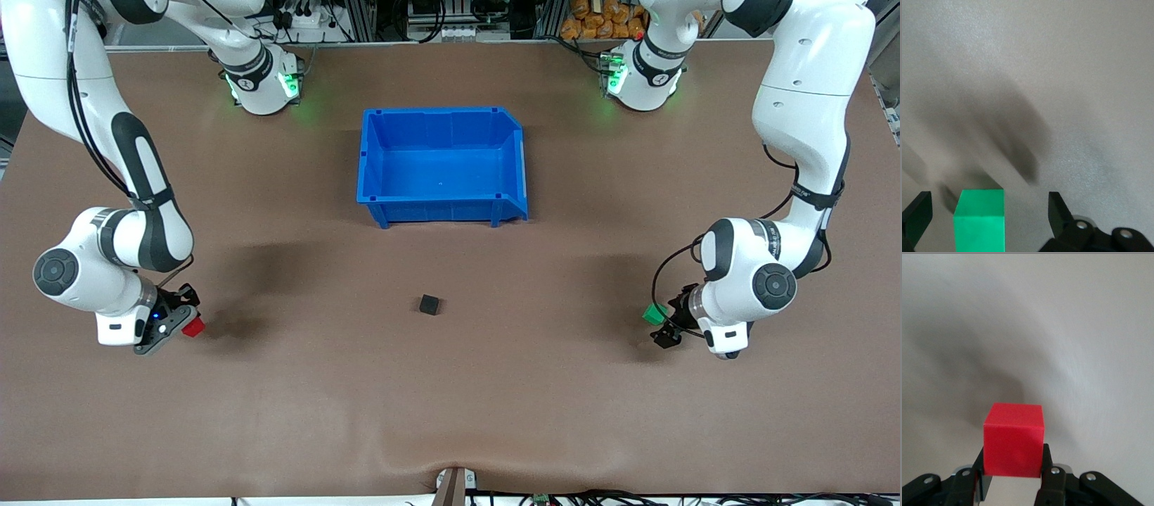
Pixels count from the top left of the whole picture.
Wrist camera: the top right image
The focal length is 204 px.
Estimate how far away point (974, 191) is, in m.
0.158
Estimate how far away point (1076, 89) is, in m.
0.142
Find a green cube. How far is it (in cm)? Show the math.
Pixel: (979, 221)
Endpoints: (953, 220), (1004, 220)
Size in pixels = 1004 − 953 = 51 px
Real size ≈ 3.3 cm
Depth = focal length × real size ÷ size in pixels = 204 × 3.3 ÷ 51 = 13.2 cm
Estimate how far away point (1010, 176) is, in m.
0.156
